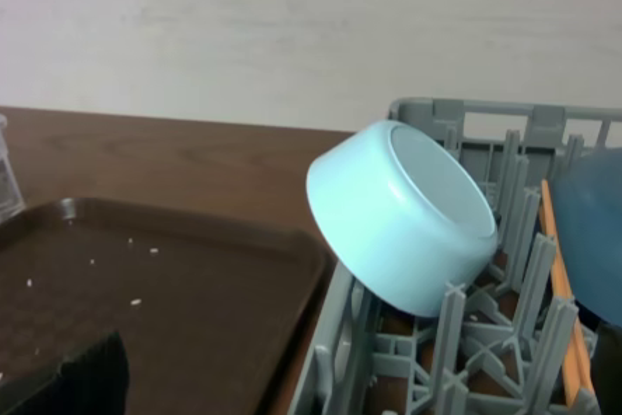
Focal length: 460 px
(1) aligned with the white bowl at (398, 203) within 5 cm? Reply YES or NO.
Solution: YES
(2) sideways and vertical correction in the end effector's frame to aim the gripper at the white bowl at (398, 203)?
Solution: Go 0.017 m to the right and 0.021 m down.
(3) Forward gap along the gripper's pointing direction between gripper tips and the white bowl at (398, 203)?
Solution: Estimated 0.127 m.
